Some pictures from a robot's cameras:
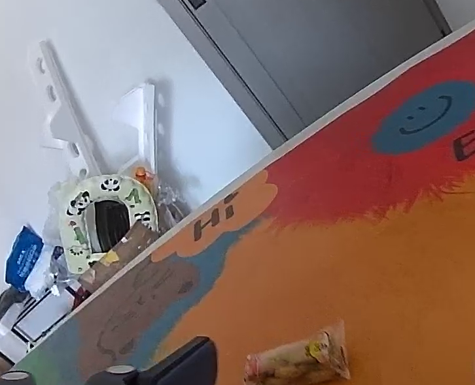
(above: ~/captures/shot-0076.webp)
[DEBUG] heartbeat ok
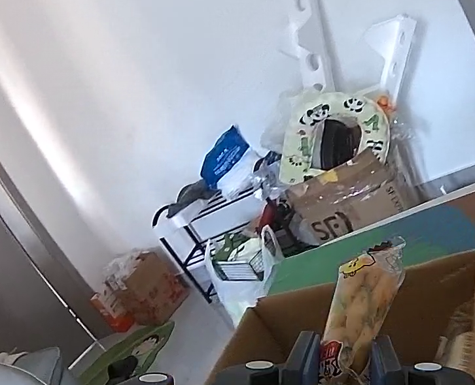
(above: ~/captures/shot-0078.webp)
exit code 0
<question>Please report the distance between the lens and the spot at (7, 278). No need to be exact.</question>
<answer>244 cm</answer>
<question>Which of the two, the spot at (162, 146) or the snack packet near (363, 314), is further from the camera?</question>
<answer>the spot at (162, 146)</answer>
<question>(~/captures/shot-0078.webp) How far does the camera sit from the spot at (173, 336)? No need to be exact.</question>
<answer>219 cm</answer>
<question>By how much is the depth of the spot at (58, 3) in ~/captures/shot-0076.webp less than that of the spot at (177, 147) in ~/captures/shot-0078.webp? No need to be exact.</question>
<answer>56 cm</answer>
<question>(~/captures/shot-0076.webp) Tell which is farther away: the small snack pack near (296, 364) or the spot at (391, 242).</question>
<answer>the spot at (391, 242)</answer>
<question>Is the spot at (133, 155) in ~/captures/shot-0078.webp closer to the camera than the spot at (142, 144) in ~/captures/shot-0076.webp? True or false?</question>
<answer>false</answer>
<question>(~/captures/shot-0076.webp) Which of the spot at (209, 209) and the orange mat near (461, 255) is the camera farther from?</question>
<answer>the spot at (209, 209)</answer>
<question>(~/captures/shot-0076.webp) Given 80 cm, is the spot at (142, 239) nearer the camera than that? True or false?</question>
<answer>false</answer>
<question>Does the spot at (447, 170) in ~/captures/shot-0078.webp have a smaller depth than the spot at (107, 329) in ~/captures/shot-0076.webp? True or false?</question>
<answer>false</answer>
